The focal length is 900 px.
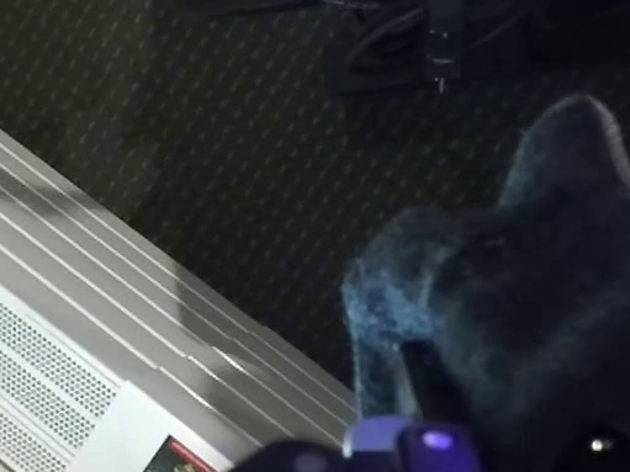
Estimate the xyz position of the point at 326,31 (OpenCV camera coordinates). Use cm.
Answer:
(1.6, -29.1, 131.5)

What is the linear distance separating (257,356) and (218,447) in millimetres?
310

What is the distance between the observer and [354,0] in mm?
512

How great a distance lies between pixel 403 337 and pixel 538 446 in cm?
4.2

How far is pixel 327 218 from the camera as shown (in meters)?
1.31

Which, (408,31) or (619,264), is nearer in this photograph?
(619,264)

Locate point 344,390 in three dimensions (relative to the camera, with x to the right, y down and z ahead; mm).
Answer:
(37, 193, 1118)

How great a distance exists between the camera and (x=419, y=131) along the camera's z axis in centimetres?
128.9

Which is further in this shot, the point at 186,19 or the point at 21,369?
the point at 186,19

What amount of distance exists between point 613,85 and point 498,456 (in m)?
1.18

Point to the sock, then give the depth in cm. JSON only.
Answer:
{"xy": [625, 258], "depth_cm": 14.2}

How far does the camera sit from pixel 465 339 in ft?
0.49

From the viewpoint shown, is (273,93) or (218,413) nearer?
(218,413)

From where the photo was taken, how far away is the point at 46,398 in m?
0.70

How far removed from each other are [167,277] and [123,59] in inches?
18.31

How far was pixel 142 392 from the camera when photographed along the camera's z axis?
683mm

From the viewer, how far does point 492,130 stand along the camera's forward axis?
1269 millimetres

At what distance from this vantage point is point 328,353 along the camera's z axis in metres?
1.31
